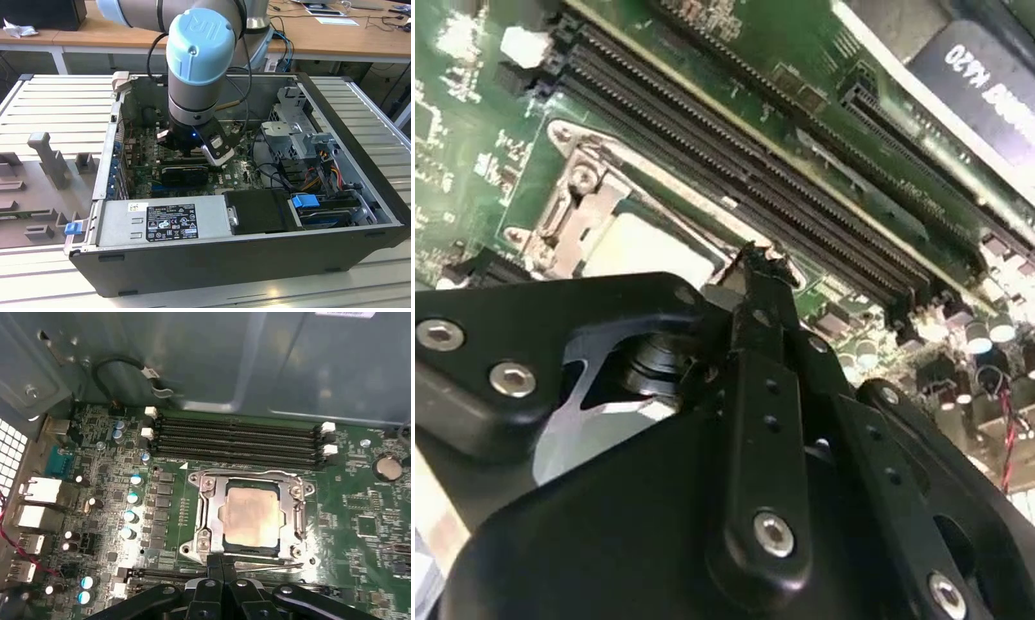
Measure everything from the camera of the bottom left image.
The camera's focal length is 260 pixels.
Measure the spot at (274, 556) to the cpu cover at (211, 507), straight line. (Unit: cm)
5.7 centimeters

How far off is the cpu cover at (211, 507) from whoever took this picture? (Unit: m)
0.194 meters

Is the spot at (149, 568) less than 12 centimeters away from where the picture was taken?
no

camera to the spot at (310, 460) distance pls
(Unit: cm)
21.2 centimeters

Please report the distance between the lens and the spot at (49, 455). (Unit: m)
0.197 meters

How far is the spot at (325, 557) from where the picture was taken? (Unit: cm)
18.9 centimeters

